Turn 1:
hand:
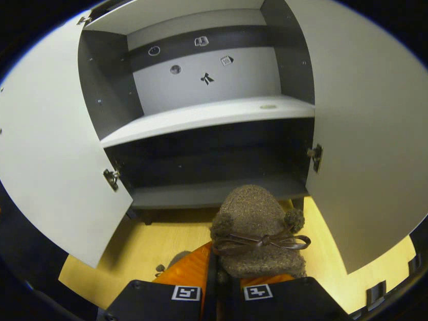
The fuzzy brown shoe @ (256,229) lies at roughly 11.4cm from the camera.
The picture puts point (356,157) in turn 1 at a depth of 15.8cm.
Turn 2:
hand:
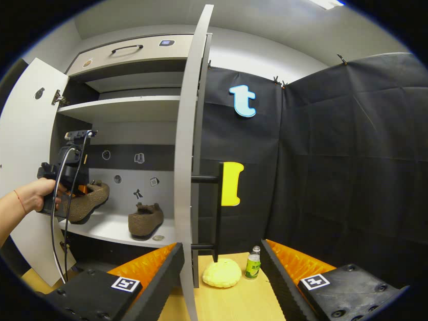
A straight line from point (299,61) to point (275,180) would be 148.7cm long.
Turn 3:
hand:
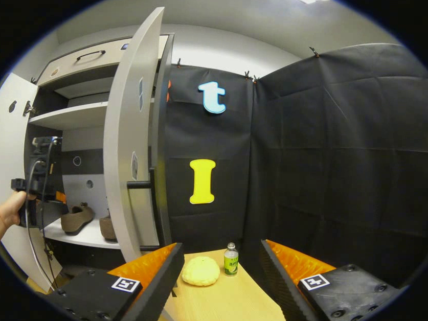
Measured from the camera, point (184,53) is 102.6cm away.
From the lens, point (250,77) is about 122.4cm away.
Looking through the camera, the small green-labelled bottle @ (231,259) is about 59.2cm away.
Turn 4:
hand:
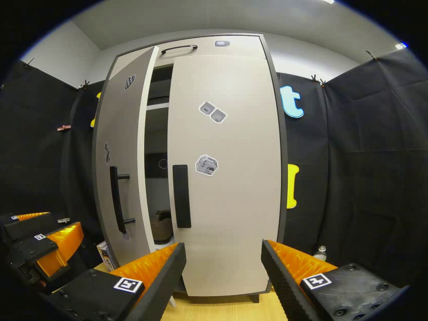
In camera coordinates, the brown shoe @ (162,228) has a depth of 44.0cm.
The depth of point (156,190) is 69.6cm.
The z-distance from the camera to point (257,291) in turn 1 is 5.1cm.
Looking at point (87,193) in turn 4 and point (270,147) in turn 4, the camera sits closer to point (270,147) in turn 4.
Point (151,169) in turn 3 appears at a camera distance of 16.3cm.
